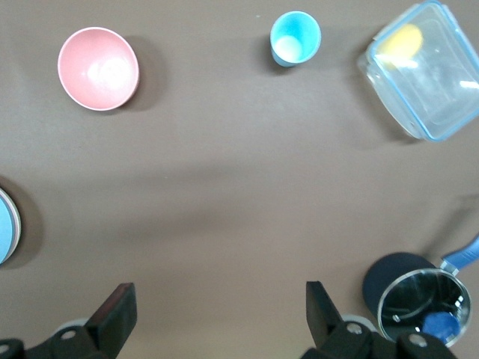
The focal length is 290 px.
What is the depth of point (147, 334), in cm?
63.3
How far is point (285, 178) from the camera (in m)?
0.57
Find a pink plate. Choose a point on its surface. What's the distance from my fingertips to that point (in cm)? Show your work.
Where the fingertips would meet: at (222, 286), depth ≈ 16.4 cm
Pink plate: at (99, 72), depth ≈ 52.5 cm
Ahead = object depth − fingertip depth = 52.5 − 16.4 = 36.1 cm
Right of the fingertips ≈ -24.9 cm
Down from the fingertips ≈ -25.7 cm
Straight-line distance = √(ahead² + right² + down²) = √(36.1² + (-24.9)² + (-25.7)²) = 50.8 cm
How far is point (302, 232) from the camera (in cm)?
58.6
